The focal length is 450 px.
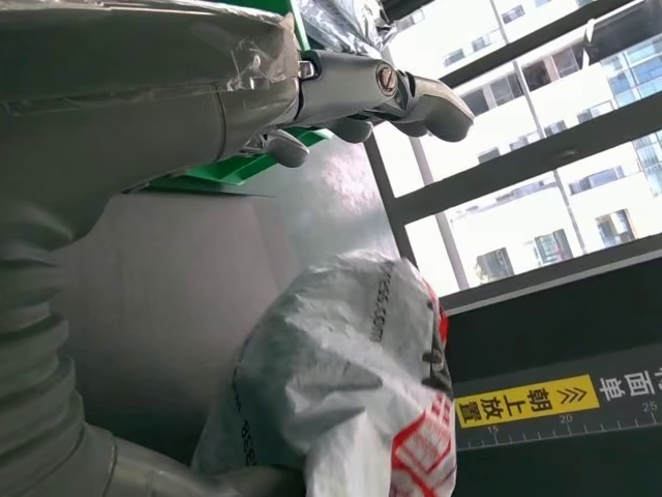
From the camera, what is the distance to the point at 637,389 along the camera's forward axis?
0.842 feet

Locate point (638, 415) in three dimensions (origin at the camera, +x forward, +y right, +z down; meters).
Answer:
(0.257, 0.186, 0.101)

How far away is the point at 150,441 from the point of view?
0.245m

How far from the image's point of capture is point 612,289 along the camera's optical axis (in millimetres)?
263

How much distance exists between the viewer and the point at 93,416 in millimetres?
223

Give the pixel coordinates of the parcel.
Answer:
(344, 374)

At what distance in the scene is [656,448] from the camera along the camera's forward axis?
25.3 cm

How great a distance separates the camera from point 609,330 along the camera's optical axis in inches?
10.37

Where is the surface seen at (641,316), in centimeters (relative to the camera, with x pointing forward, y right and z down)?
(25.5, 18.6, 4.1)

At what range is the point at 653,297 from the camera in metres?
0.252

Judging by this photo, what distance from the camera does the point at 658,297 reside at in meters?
0.251
